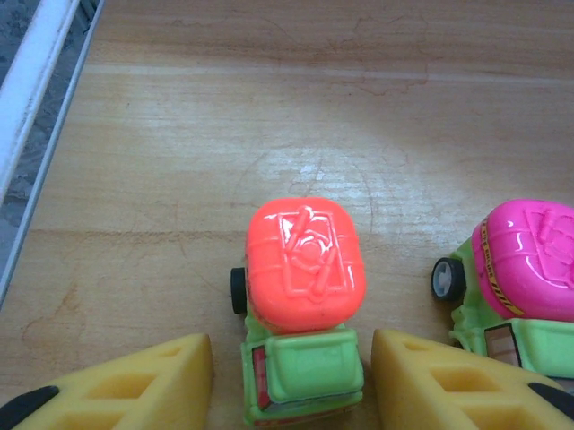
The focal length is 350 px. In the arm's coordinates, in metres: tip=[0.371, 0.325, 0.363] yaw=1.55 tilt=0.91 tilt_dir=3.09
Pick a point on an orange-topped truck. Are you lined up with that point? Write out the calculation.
Orange-topped truck: pixel (304, 277)
Where the gripper would land if lowered straight down: (292, 347)
Gap right in the image: about 0.002 m
Gap up in the image: about 0.011 m
Image right, in the arm's axes = (cos(yaw), sin(yaw)) = (cos(1.55), sin(1.55)) = (0.021, 1.000)
Image up, in the arm's axes = (-sin(yaw), cos(yaw)) = (-1.000, 0.021)
Move = gap right * image right + gap up * image up = 0.002 * (0.021, 1.000) + 0.011 * (-1.000, 0.021) = (-0.011, 0.002) m
Target = tip + move = (0.371, 0.325) + (-0.011, 0.002) = (0.360, 0.327) m
Length of the move = sqrt((-0.011)^2 + 0.002^2) = 0.011 m
Lined up (within 0.02 m)? 0.011 < 0.02, so yes
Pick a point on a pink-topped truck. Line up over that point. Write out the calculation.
Pink-topped truck: pixel (525, 272)
Where the gripper would land if lowered straight down: (292, 347)
Gap right in the image: about 0.051 m
Gap up in the image: about 0.012 m
Image right, in the arm's axes = (cos(yaw), sin(yaw)) = (cos(1.55), sin(1.55)) = (0.021, 1.000)
Image up, in the arm's axes = (-sin(yaw), cos(yaw)) = (-1.000, 0.021)
Move = gap right * image right + gap up * image up = 0.051 * (0.021, 1.000) + 0.012 * (-1.000, 0.021) = (-0.011, 0.051) m
Target = tip + move = (0.371, 0.325) + (-0.011, 0.051) = (0.360, 0.376) m
Length of the move = sqrt((-0.011)^2 + 0.051^2) = 0.052 m
Lined up already (within 0.02 m)? 0.052 >= 0.02, so no
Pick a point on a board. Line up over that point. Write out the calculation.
Board: pixel (269, 107)
Where the gripper would land if lowered straight down: (292, 347)
Gap right in the image: about -0.007 m
Gap up in the image: about 0.087 m
Image right, in the arm's axes = (cos(yaw), sin(yaw)) = (cos(1.55), sin(1.55)) = (0.021, 1.000)
Image up, in the arm's axes = (-sin(yaw), cos(yaw)) = (-1.000, 0.021)
Move = gap right * image right + gap up * image up = -0.007 * (0.021, 1.000) + 0.087 * (-1.000, 0.021) = (-0.087, -0.005) m
Target = tip + move = (0.371, 0.325) + (-0.087, -0.005) = (0.284, 0.320) m
Length of the move = sqrt((-0.087)^2 + (-0.005)^2) = 0.087 m
Lined up already (within 0.02 m)? 0.087 >= 0.02, so no
